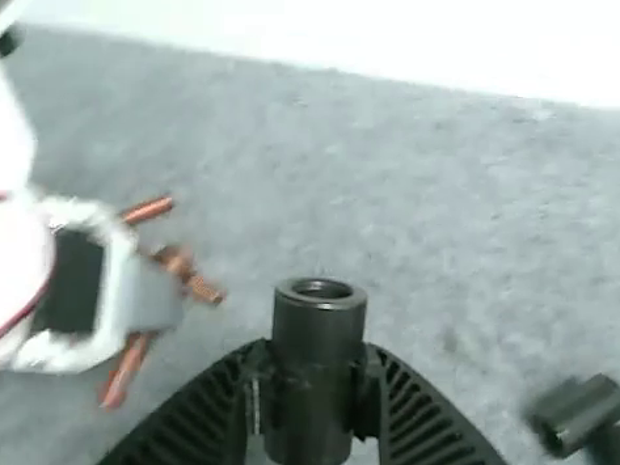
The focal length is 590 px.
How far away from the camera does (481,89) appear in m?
0.427

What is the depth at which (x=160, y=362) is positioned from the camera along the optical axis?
0.810 ft

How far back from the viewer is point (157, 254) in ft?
0.880

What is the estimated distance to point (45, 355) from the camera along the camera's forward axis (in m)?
0.168

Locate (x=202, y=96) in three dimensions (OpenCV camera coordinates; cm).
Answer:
(-7.8, -9.9, 44.0)

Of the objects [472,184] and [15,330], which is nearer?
[15,330]

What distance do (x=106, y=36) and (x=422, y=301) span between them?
410mm

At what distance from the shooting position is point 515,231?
30.3 centimetres

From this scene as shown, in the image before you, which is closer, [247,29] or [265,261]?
[265,261]

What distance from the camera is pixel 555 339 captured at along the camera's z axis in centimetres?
24.5

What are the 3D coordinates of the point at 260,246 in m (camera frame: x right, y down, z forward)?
(-0.025, 0.007, 0.303)

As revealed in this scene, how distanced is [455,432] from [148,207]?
25.7cm

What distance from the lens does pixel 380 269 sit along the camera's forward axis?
0.285 metres

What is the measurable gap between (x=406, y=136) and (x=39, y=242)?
0.261 metres

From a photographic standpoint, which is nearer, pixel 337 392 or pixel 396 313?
pixel 337 392

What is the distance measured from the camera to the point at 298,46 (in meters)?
0.471

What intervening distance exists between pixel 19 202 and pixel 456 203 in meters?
0.222

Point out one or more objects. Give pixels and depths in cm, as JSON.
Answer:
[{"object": "black sleeve", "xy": [317, 325], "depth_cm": 11.1}]
